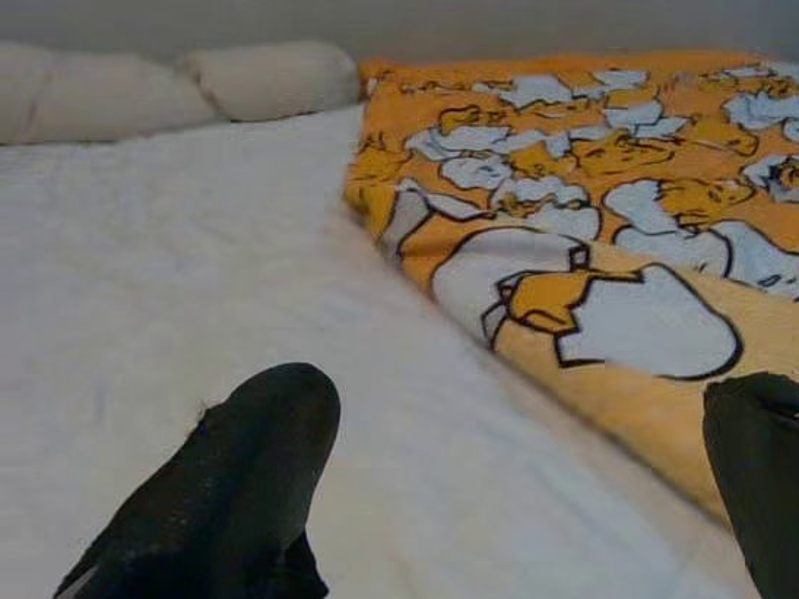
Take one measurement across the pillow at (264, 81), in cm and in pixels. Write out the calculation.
Real size ≈ 25.1 cm
Endpoints: (201, 88), (358, 73)
Size in pixels = √((358 - 201)² + (88 - 73)²) = 158 px
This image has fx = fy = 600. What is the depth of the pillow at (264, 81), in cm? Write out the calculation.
Depth = focal length × real size / size in pixels = 600 × 25.1 / 158 = 95.3 cm
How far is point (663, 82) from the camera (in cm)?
97.6
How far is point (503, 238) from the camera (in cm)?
48.7
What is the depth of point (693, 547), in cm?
30.6
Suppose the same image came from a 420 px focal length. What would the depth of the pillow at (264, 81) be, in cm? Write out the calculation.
Depth = focal length × real size / size in pixels = 420 × 25.1 / 158 = 66.7 cm
